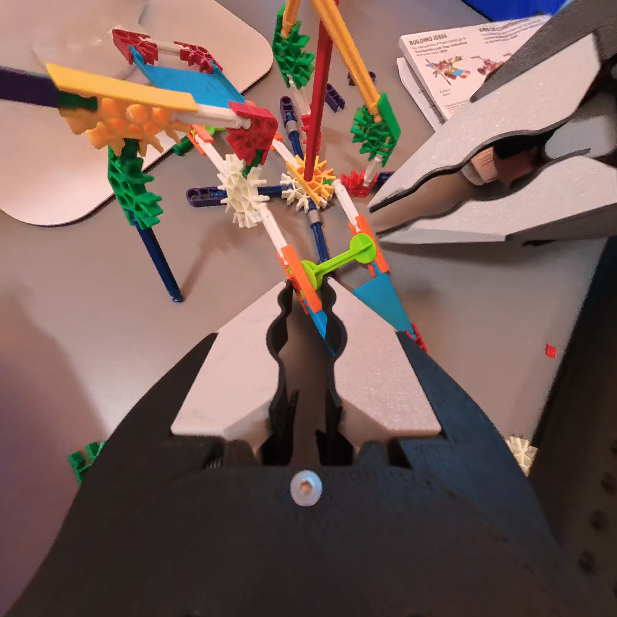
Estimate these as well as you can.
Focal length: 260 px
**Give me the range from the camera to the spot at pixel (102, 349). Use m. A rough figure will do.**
It's about 0.14 m away.

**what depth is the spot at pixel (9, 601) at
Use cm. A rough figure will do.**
It's about 11 cm away.

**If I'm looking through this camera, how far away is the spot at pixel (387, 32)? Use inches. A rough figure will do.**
Its depth is about 10 in.

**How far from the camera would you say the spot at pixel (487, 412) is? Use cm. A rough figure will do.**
Approximately 17 cm.

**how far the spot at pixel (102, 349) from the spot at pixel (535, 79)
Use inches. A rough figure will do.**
10 in or so.

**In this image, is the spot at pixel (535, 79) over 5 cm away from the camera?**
yes

